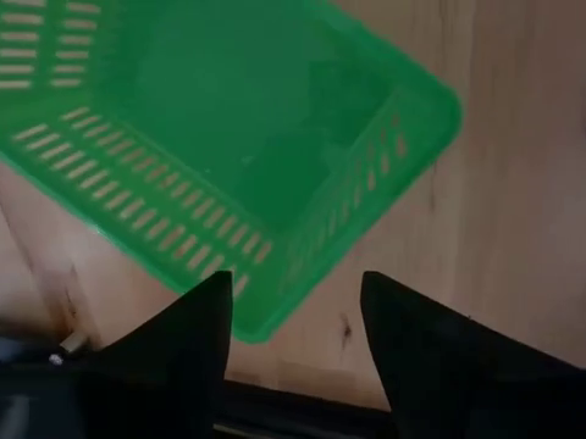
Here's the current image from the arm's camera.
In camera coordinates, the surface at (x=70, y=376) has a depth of 0.033 metres.
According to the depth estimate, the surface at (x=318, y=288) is 0.212 metres from the camera.
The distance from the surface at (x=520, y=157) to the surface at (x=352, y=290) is 0.097 metres.
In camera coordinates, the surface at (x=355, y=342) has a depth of 0.221 metres.
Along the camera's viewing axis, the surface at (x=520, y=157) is 0.158 metres out.
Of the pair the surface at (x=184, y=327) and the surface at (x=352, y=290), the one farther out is the surface at (x=352, y=290).
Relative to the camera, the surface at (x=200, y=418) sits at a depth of 0.073 metres.
